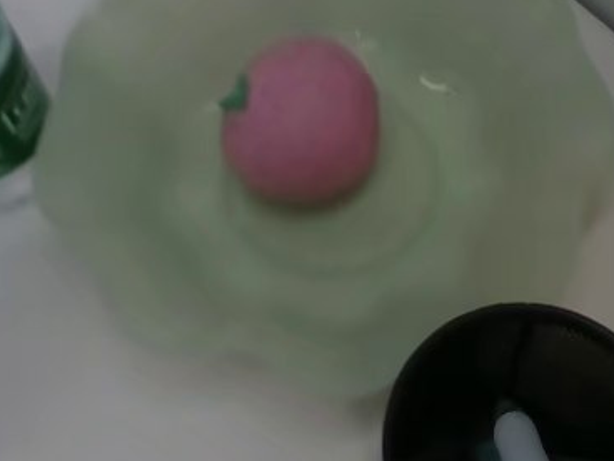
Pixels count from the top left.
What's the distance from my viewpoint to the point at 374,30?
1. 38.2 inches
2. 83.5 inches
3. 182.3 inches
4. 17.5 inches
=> 4
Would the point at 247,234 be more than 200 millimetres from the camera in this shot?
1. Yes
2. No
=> 1
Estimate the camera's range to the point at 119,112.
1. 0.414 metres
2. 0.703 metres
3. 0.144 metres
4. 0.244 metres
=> 1
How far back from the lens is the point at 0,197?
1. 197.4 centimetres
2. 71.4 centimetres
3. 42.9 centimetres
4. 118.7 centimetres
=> 3
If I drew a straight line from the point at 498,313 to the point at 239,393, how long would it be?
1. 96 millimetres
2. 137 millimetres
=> 2
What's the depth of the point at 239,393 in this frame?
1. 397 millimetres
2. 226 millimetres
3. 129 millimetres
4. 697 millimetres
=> 1
